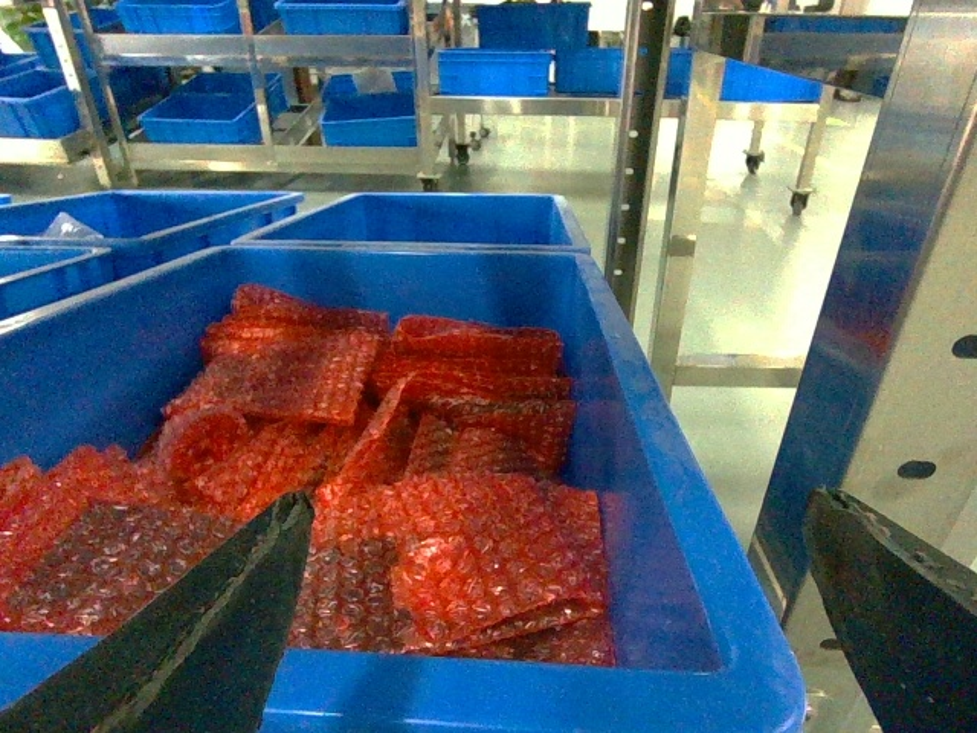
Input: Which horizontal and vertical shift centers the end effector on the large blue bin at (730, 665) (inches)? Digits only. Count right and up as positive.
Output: [+1.6, -1.8]
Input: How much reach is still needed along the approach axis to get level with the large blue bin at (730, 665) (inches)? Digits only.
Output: 0.2
